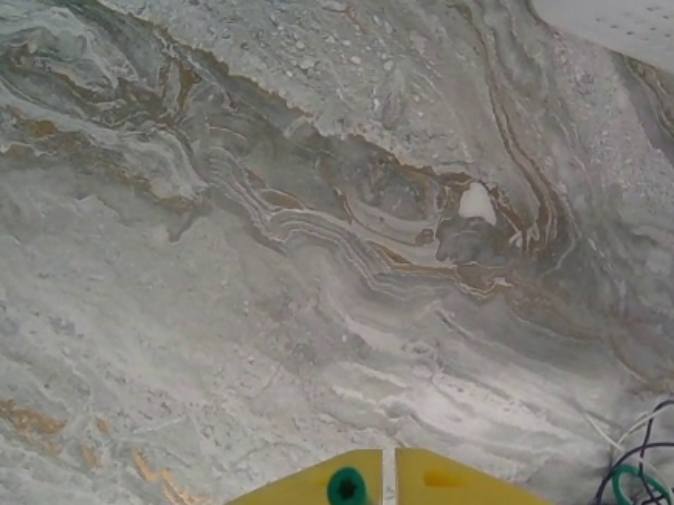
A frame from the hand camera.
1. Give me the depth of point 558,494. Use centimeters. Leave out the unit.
27.5
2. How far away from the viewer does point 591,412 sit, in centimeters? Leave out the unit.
29.0
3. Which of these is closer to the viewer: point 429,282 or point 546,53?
point 429,282
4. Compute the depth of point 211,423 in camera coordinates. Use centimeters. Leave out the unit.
20.7
